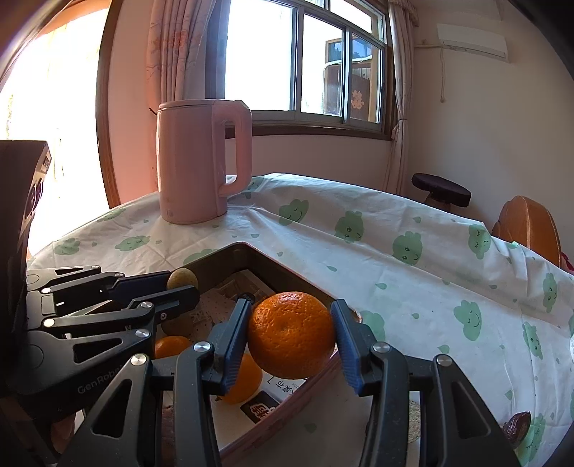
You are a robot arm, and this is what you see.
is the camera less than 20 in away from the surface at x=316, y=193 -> Yep.
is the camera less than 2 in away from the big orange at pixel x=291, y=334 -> Nope.
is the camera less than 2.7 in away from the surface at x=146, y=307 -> Nope.
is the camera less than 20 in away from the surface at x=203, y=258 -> Yep.
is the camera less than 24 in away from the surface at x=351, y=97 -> Nope.
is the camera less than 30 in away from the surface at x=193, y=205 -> Yep.
